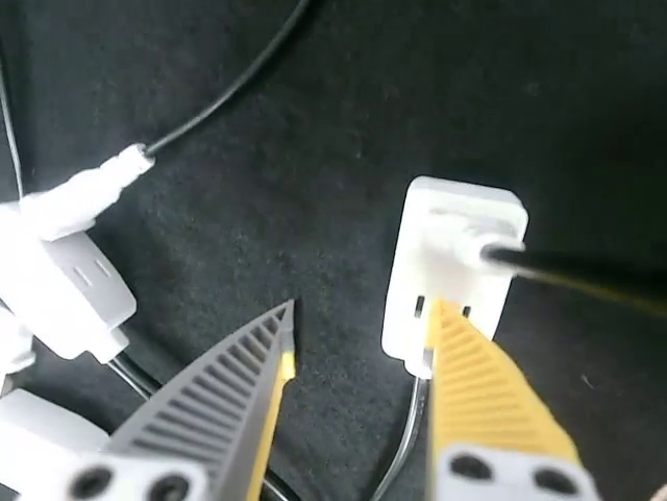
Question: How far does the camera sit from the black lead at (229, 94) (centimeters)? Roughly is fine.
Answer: 14 cm

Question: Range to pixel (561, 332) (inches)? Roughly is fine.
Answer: 5 in

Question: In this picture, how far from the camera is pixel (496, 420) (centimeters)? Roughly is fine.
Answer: 9 cm

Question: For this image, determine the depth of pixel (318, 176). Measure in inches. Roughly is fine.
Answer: 6 in

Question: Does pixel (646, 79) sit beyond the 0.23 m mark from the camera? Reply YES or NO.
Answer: NO

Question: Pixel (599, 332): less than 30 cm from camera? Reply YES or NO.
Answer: YES

